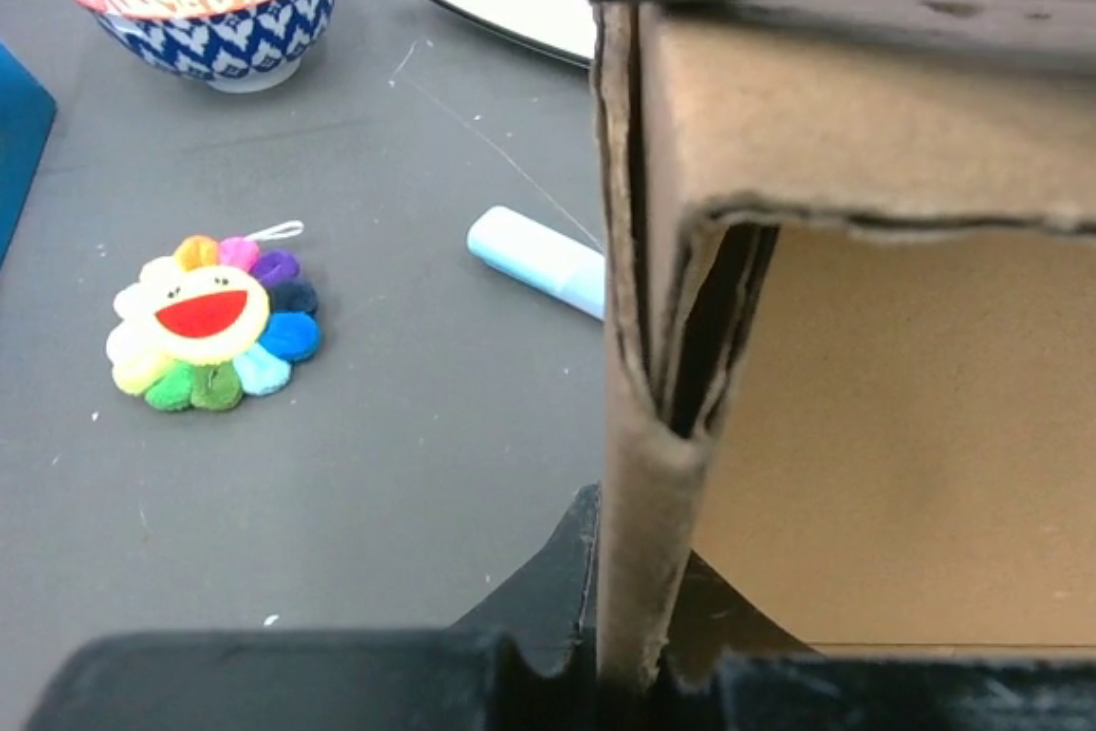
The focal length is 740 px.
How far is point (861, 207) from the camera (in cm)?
4.4
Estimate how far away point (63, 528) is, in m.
0.23
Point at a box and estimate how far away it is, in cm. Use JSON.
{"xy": [918, 369], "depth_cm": 14.7}
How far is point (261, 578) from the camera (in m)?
0.22
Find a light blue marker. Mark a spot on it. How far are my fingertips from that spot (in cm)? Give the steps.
Where the fingertips would meet: at (622, 505), depth ≈ 14.9 cm
Light blue marker: at (508, 242), depth ≈ 27.9 cm
Forward = object depth − fingertip depth = 27.9 − 14.9 = 13.0 cm
Right of the fingertips ≈ -4.2 cm
Down from the fingertips ≈ -8.2 cm
Total distance = √(forward² + right² + down²) = √(13.0² + (-4.2)² + (-8.2)²) = 15.9 cm
